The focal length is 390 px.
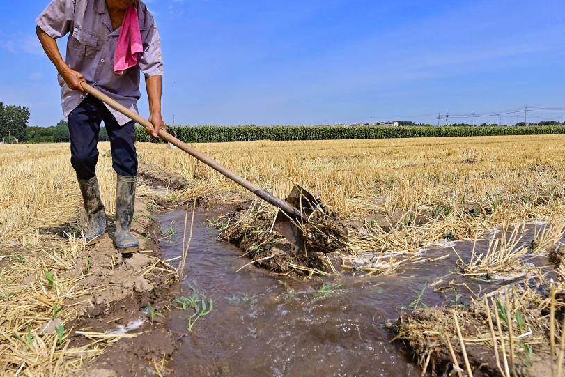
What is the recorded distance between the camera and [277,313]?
2366 mm

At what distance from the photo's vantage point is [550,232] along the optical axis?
366 cm

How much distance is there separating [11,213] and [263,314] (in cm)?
334

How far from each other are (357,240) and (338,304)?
123cm

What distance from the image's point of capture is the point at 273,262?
10.2 ft

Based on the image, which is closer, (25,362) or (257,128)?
(25,362)

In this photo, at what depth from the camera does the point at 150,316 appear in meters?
2.24

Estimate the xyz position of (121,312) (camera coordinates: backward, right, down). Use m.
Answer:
(-2.24, -0.94, 0.72)

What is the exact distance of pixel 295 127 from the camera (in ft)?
164

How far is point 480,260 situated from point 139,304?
2.52 m

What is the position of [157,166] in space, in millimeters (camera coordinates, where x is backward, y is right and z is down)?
(-10125, -3336, -577)

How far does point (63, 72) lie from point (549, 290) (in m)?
3.69

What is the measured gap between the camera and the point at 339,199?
15.0 feet

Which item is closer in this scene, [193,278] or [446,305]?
[446,305]

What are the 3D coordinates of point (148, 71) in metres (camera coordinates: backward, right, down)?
(-3.18, -1.13, -0.99)

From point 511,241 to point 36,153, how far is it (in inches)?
779

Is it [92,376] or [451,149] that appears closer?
[92,376]

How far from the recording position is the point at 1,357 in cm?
171

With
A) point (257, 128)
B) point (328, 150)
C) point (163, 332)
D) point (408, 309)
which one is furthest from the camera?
point (257, 128)

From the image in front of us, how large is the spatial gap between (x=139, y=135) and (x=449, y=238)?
43876 millimetres

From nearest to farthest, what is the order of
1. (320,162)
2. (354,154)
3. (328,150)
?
(320,162) → (354,154) → (328,150)

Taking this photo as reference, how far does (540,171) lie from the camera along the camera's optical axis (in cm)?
852

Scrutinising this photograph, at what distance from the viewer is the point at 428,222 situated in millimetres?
4101
